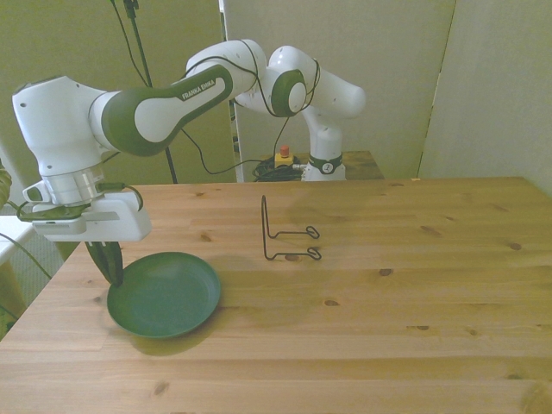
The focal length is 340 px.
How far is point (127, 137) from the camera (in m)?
0.471
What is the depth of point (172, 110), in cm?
51.0
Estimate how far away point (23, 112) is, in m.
0.456
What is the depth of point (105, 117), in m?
0.473
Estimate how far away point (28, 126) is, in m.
0.462
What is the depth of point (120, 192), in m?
0.522
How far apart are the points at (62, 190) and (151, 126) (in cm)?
16.5
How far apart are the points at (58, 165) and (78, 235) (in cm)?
13.3
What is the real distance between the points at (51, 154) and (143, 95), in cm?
15.6
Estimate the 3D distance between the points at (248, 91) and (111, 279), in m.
0.499
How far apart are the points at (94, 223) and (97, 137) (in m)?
0.137
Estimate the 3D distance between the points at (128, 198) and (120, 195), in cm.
1.3
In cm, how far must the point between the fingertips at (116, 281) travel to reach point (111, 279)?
1.9
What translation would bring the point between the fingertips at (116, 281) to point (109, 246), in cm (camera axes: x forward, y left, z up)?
-4.3, -1.0, 6.9
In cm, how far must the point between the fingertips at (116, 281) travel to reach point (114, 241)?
8.4
